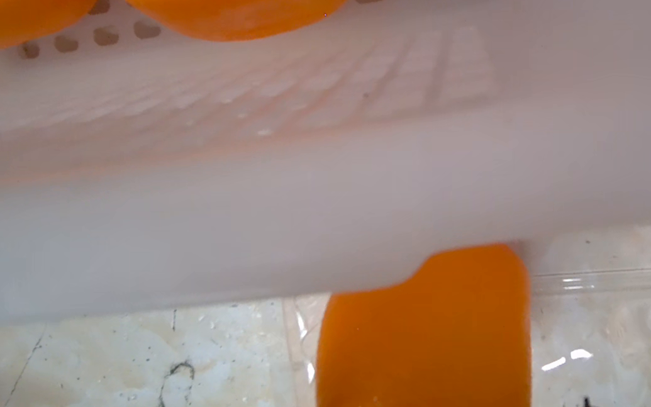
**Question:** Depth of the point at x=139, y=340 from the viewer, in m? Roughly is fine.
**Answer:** Estimated at 0.21 meters.

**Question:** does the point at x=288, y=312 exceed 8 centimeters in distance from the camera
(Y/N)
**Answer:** Y

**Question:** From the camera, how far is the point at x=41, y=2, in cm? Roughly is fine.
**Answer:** The camera is 14 centimeters from the point at x=41, y=2.

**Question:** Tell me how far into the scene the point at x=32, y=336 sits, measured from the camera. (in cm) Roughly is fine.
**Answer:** Its depth is about 22 centimeters.

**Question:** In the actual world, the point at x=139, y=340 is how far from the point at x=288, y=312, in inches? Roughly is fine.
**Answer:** Just about 3 inches.

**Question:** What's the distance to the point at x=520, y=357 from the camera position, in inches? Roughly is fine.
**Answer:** 4 inches.

